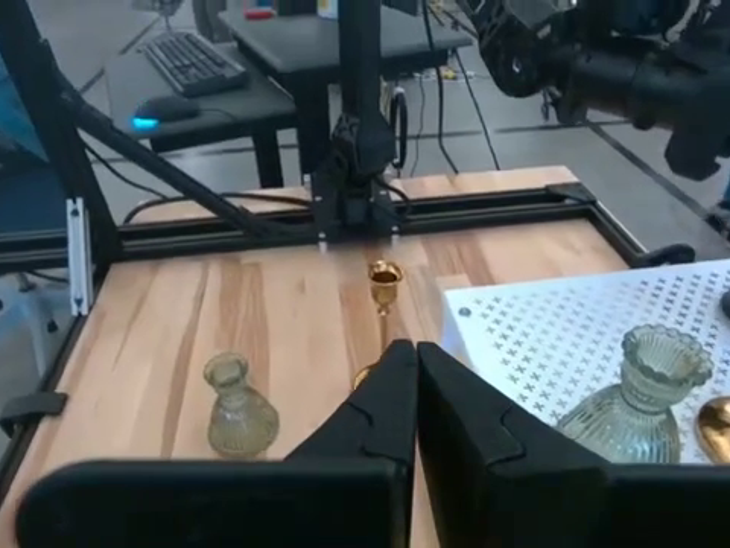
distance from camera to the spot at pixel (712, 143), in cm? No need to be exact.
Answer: 30 cm or so.
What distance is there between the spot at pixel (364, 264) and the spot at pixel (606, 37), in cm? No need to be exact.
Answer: It's about 41 cm.
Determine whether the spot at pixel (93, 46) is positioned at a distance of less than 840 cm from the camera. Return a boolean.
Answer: true
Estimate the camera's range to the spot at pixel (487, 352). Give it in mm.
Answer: That's 356 mm.
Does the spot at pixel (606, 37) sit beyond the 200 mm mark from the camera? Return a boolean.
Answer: true
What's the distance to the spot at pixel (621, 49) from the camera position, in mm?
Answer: The depth is 362 mm.
